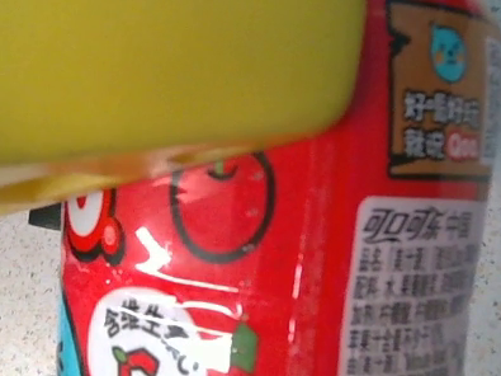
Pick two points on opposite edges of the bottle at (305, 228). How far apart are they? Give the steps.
Physical size ≈ 4.9 cm
Endpoints: (63, 219), (481, 235)
Size in pixels = sqrt((481 - 63)^2 + (235 - 219)^2) = 418 px
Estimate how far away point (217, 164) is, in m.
0.05
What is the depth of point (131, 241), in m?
0.05
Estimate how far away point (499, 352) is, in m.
0.19
